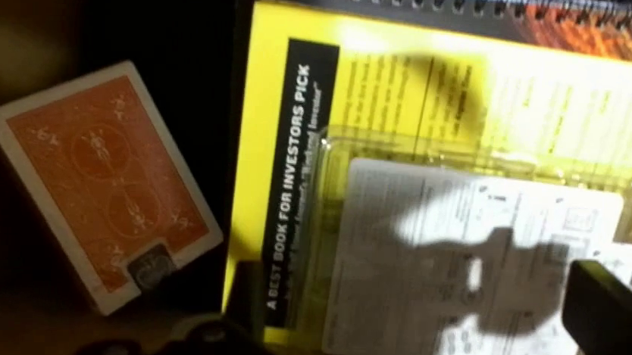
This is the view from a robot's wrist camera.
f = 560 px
From the image, the width of the orange card pack is estimated at 6.8 centimetres.
End to end, the orange card pack spans about 9.7 centimetres.
In this image, the depth of the spiral notebook is roughly 22.8 centimetres.
Measured from the camera, the yellow book is 22.6 centimetres away.
Looking through the camera, the orange card pack is about 25.1 centimetres away.
